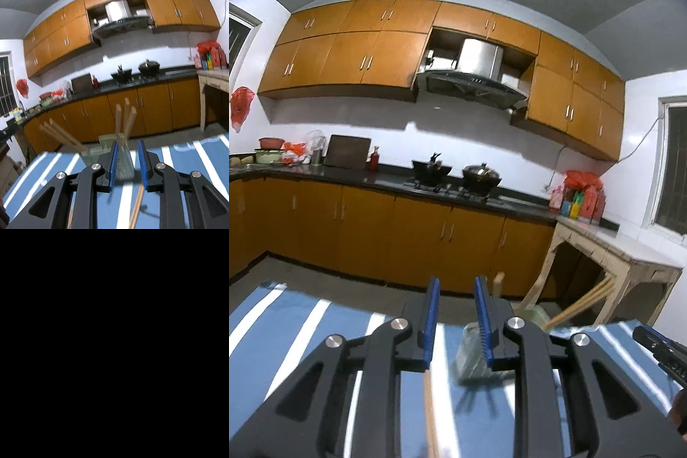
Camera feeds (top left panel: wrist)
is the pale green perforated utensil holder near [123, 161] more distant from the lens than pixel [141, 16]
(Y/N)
N
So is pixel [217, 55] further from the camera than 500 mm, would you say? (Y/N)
Y
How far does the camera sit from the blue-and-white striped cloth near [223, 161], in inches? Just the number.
9.2
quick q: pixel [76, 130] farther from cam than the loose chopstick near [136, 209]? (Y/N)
Y
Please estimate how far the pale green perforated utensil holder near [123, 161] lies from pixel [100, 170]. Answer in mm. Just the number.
235
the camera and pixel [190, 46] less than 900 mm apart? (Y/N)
N
